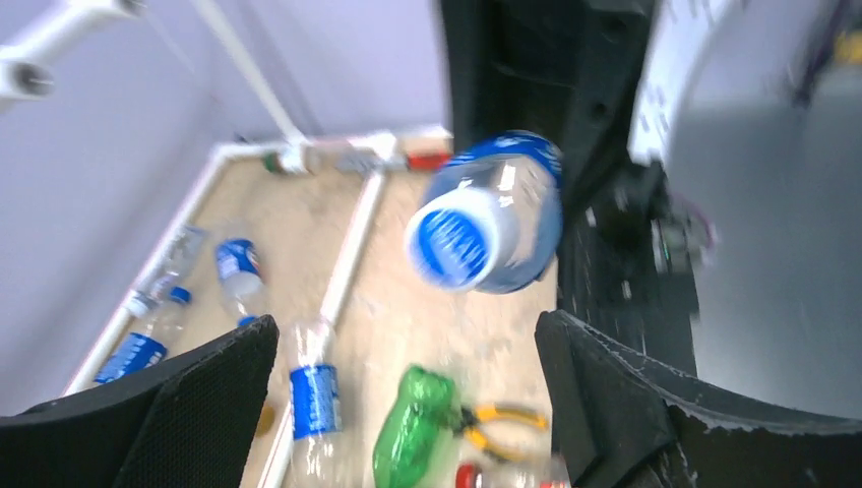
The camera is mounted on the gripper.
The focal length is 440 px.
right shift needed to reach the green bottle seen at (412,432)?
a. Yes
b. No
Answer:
b
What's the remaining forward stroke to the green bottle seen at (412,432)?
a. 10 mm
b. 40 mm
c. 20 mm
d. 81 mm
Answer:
d
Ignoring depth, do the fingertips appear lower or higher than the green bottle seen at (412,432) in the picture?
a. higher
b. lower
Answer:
a
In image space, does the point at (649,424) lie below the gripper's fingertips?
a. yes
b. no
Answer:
a
